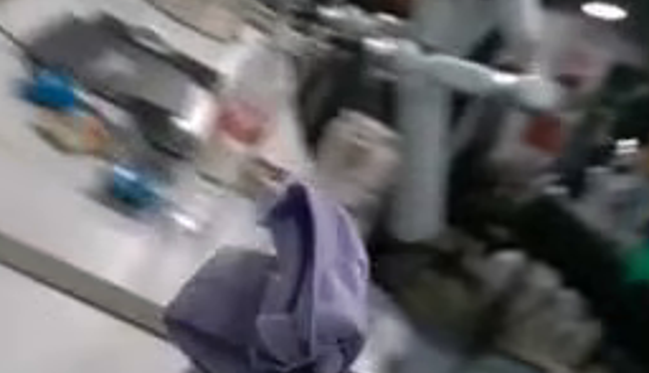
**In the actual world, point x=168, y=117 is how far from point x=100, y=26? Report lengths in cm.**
52 centimeters

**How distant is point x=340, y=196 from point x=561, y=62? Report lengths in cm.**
500 centimeters

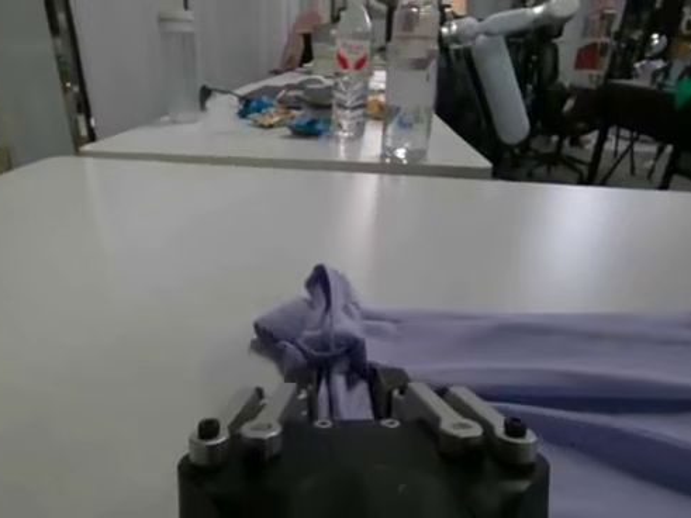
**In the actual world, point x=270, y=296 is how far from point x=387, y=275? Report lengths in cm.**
9 centimeters

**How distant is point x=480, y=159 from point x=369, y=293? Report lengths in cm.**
43 centimeters

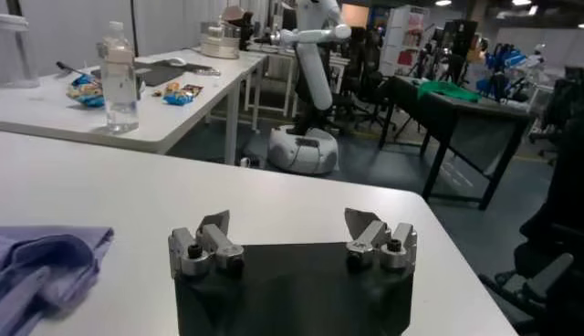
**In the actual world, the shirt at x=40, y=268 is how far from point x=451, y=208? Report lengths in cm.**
243 centimeters

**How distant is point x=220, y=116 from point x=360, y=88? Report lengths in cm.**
172 centimeters

